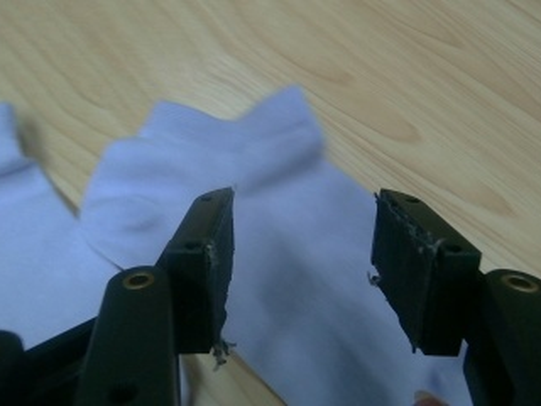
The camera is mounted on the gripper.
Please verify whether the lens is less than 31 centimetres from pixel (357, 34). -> yes
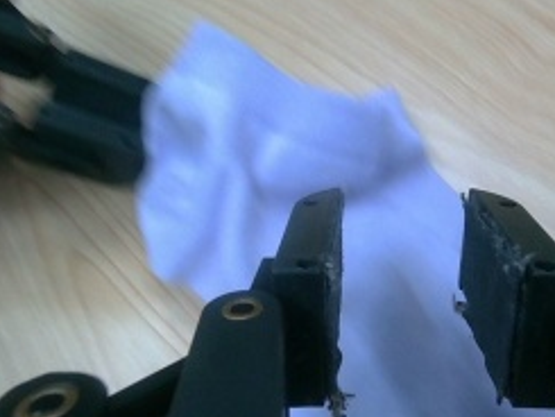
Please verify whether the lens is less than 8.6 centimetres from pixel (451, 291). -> no
